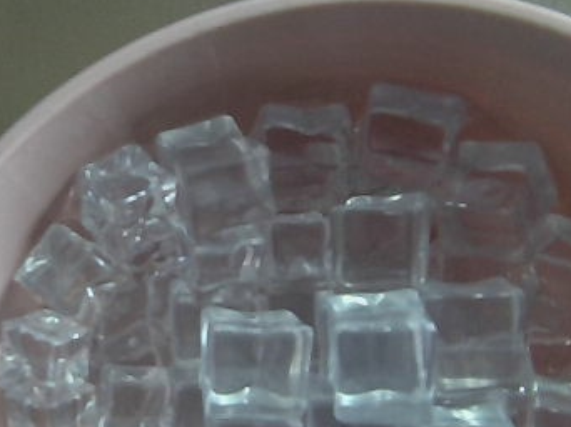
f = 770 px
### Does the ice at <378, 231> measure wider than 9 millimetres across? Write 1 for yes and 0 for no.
1

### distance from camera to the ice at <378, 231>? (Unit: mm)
Around 189 millimetres.

